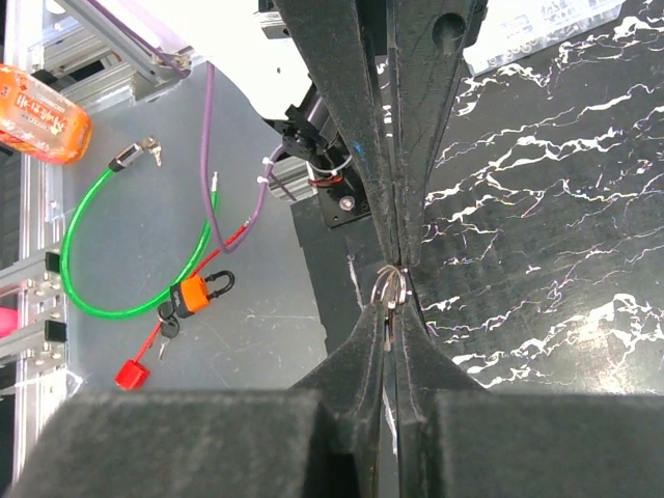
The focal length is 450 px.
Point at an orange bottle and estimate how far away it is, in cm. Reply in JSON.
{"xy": [11, 108], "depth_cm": 62.5}
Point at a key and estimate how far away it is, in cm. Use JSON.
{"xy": [170, 327], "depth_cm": 59.3}
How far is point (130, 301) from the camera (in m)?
0.629
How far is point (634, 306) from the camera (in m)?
0.461
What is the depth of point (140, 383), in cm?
58.3
